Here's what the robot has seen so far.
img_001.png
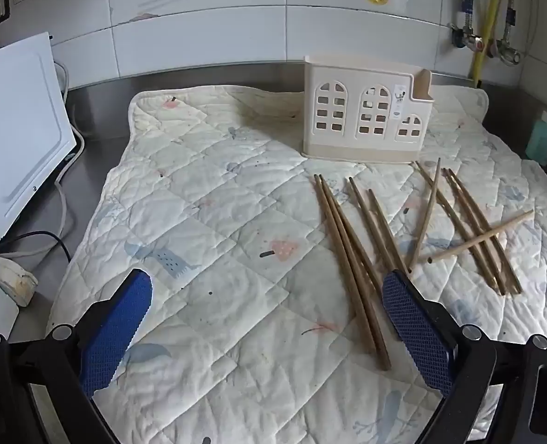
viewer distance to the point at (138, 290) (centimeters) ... 10.0
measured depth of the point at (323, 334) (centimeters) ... 21.9
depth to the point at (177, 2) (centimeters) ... 37.3
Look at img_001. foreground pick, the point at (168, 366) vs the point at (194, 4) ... point at (168, 366)
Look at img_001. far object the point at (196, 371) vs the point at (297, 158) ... point at (297, 158)
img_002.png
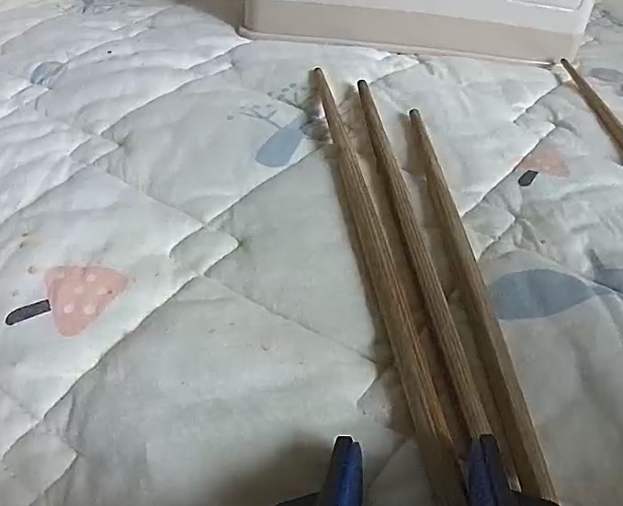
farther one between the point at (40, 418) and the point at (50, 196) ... point at (50, 196)
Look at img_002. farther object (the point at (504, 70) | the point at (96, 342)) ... point at (504, 70)
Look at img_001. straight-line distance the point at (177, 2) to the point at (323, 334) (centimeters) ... 54.1
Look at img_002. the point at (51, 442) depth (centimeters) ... 12.7
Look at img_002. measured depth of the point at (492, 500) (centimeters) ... 9.1
